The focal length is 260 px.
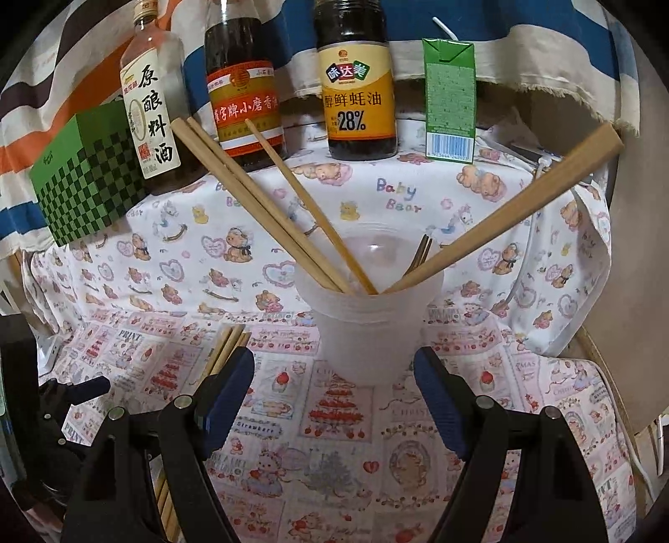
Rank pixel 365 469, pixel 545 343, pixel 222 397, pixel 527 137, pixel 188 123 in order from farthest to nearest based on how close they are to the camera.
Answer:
pixel 545 343, pixel 527 137, pixel 365 469, pixel 188 123, pixel 222 397

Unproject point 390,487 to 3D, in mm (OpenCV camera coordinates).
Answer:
(37, 136, 127)

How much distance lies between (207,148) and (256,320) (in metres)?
0.194

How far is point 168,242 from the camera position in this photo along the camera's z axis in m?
0.227

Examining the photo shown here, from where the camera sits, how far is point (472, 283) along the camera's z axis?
23.6cm

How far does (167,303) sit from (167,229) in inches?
4.57

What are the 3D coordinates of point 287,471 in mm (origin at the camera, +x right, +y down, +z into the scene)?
(-34, 134, 142)

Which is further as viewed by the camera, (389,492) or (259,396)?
(259,396)

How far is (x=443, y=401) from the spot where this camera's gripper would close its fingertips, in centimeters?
6.4

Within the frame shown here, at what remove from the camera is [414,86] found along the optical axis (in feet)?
0.686

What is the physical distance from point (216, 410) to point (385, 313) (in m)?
0.094

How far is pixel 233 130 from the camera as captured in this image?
0.182m

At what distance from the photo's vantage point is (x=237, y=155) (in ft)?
0.652

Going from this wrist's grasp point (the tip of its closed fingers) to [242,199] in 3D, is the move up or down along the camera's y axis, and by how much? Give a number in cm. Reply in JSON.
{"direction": "up", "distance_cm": 8.3}

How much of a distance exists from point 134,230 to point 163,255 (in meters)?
0.048

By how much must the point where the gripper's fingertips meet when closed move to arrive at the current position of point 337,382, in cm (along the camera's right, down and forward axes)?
(0.1, 4.8, 7.3)

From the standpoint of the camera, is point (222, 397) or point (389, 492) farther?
point (389, 492)

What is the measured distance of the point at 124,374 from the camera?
0.209 m

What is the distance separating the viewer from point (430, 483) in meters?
0.123

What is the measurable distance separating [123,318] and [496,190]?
1.596 feet

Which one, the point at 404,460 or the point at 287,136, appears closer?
the point at 404,460

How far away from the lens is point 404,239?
0.661 feet

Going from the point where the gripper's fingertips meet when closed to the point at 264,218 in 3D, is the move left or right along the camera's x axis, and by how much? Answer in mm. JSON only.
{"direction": "left", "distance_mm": 42}

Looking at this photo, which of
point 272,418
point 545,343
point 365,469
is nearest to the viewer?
point 365,469

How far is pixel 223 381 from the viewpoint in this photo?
7.8 cm

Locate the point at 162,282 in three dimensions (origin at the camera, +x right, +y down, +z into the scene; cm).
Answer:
(-21.0, 0.2, 26.3)

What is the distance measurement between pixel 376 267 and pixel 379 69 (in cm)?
16.2
